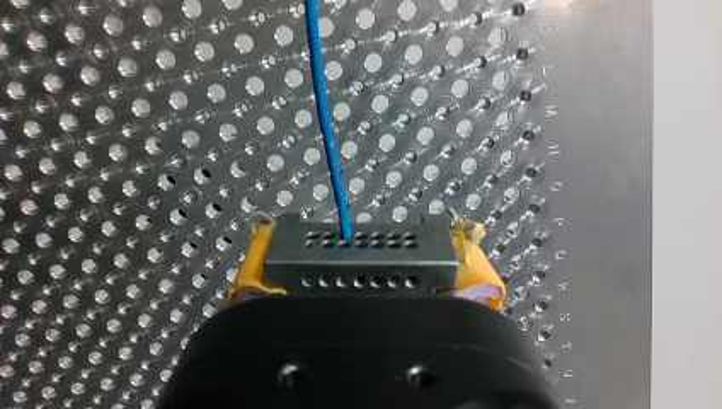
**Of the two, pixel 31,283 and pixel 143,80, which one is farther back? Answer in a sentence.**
Of pixel 31,283 and pixel 143,80, the more remote from the camera is pixel 31,283.

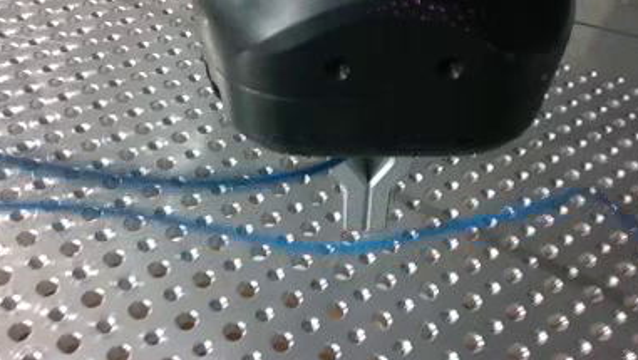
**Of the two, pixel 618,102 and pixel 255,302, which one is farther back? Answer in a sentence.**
Of pixel 618,102 and pixel 255,302, the more remote from the camera is pixel 618,102.

